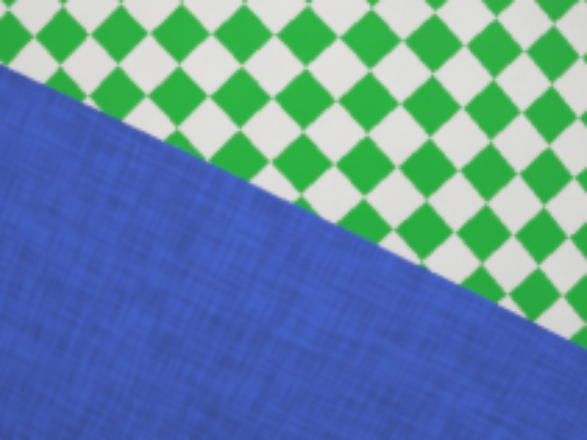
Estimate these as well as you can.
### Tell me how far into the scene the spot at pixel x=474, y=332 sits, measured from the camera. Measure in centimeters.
Approximately 26.0 centimetres

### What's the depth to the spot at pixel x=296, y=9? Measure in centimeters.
Approximately 24.4 centimetres

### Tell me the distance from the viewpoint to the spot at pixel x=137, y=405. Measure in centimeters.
Approximately 26.8 centimetres

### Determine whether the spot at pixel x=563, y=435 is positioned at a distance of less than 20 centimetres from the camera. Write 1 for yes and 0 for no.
0

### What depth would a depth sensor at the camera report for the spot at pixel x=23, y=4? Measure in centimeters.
Approximately 24.6 centimetres

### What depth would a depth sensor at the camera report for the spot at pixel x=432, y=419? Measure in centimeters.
Approximately 26.6 centimetres

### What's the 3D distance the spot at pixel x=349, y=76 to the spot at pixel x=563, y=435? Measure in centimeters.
Approximately 17.4 centimetres

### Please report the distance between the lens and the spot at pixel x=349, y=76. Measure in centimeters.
Approximately 24.7 centimetres

